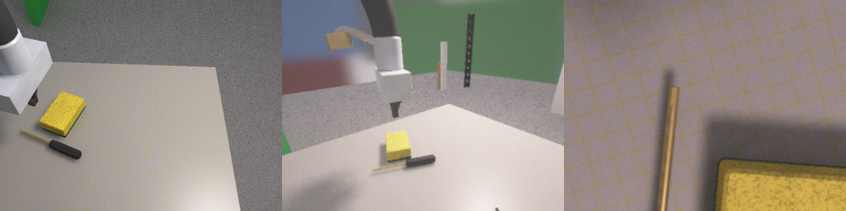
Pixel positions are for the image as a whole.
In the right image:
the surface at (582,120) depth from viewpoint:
29 cm
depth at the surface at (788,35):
29 cm
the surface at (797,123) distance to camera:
30 cm
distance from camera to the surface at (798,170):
28 cm
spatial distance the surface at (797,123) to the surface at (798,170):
3 cm
